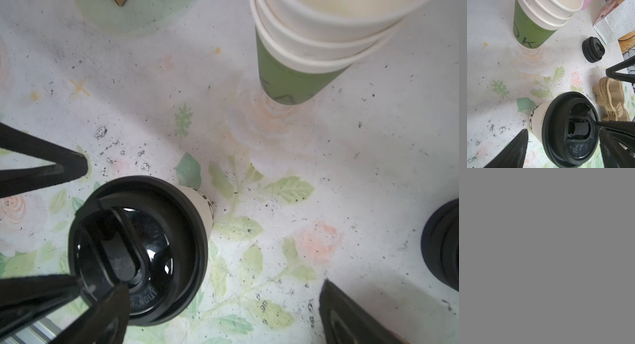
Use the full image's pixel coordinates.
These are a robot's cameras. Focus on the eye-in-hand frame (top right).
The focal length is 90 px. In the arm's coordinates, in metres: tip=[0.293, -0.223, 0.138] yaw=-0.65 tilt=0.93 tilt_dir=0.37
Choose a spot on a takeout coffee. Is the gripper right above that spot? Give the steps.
Takeout coffee: at (569, 127)
Going straight down, the gripper lands at: (559, 134)
Gap right in the image ≈ 0.014 m
Gap up in the image ≈ 0.005 m
Image right, in the arm's axes = (cos(yaw), sin(yaw)) = (cos(-0.65), sin(-0.65)) = (0.796, -0.605)
Image up, in the arm's axes = (-sin(yaw), cos(yaw)) = (0.605, 0.796)
Move = gap right · image right + gap up · image up = 0.014 · (0.796, -0.605) + 0.005 · (0.605, 0.796) = (0.014, -0.004) m
New position = tip + move = (0.293, -0.223) + (0.014, -0.004) = (0.307, -0.227) m
Length of the move = √(0.014² + (-0.004)²) = 0.015 m
Lined up (within 0.02 m)? 0.015 < 0.02, so yes
